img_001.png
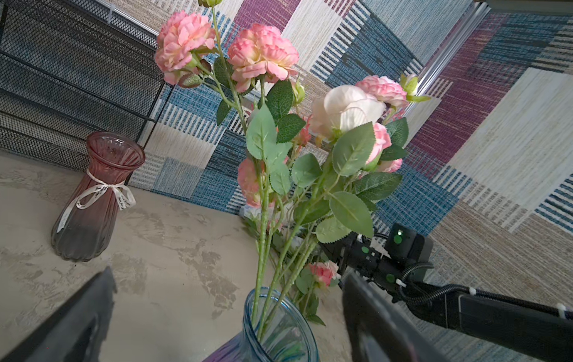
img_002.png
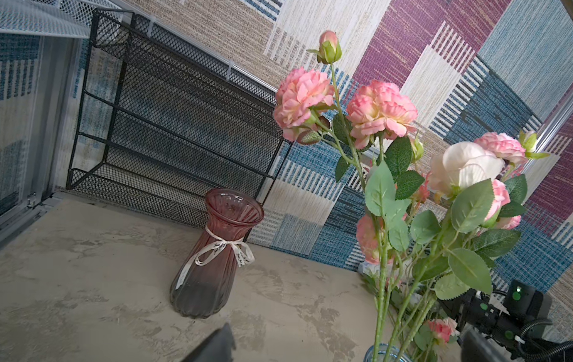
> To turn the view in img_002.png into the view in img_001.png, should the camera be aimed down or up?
down
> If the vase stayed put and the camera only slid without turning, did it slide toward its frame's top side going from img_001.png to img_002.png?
yes
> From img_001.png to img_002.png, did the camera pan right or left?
left
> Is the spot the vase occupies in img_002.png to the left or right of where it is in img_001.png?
right
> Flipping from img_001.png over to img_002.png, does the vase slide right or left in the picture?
right
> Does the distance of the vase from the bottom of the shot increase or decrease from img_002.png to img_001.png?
increase
